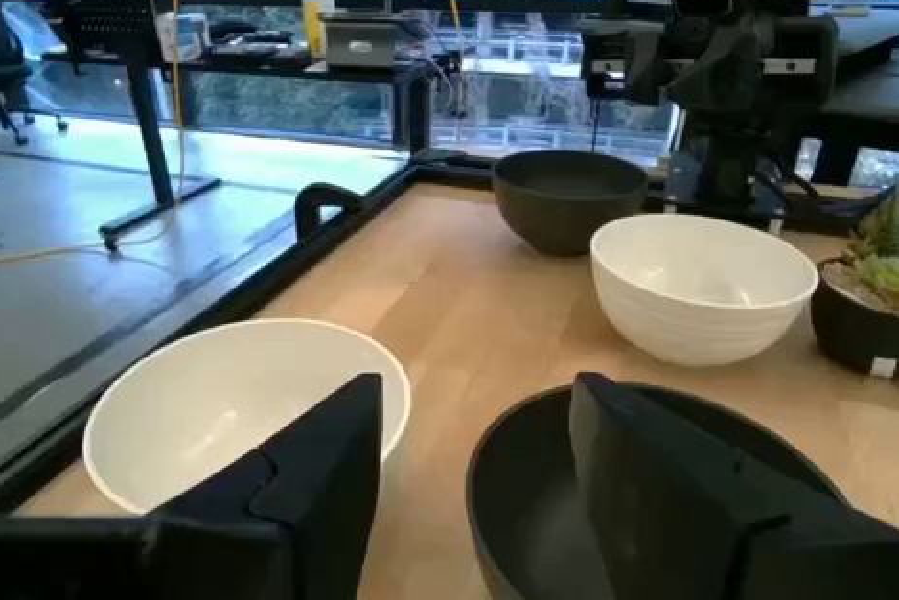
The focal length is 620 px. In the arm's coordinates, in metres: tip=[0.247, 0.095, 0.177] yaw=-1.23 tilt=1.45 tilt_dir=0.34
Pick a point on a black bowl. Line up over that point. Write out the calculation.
Black bowl: pixel (884, 344)
Where the gripper would land: below the picture
Offset right in the picture ≈ 0.299 m
Offset up in the picture ≈ 0.265 m
Picture right, in the arm's axes = (cos(yaw), sin(yaw)) = (cos(-1.23), sin(-1.23)) = (0.334, -0.942)
Picture up, in the arm's axes = (-sin(yaw), cos(yaw)) = (0.942, 0.334)
Move = offset right × picture right + offset up × picture up = 0.299 × (0.334, -0.942) + 0.265 × (0.942, 0.334) = (0.349, -0.193) m
Goal = tip + move = (0.247, 0.095) + (0.349, -0.193) = (0.596, -0.098) m
Distance to move = √(0.349² + (-0.193)²) = 0.399 m
Lined up already (within 0.02 m)? 0.399 ≥ 0.02, so no
